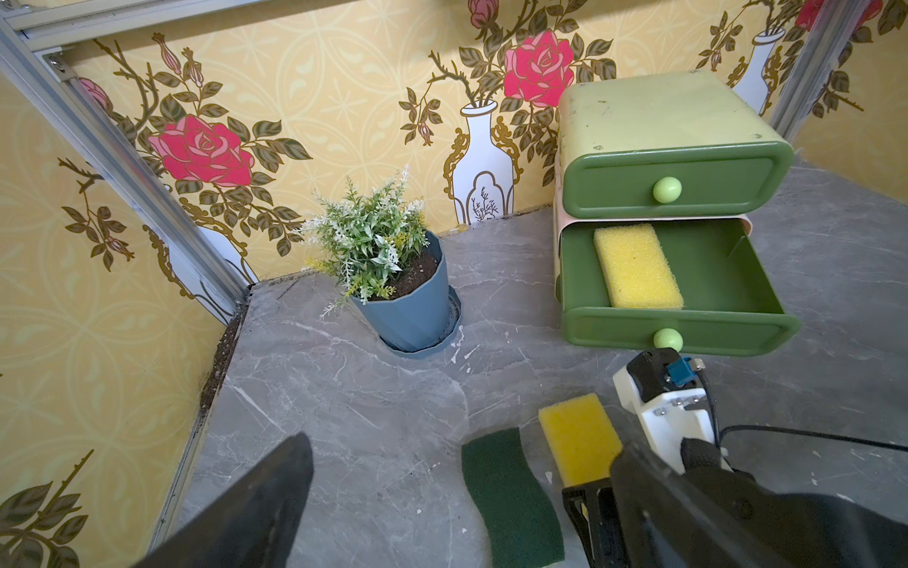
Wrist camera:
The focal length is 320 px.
Which half of the frame is the worse place to drop a tool that must not touch the yellow sponge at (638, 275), left or right?
1: left 2: right
2
In a 1x2 grid whose cells are indexed by increasing x, which cell contains the yellow sponge, column 0 or column 1?
1: column 0 2: column 1
2
Suppose a camera move to centre the pale green knob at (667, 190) is too large. Which side of centre will the pale green knob end up on, right or left?
1: right 2: left
2
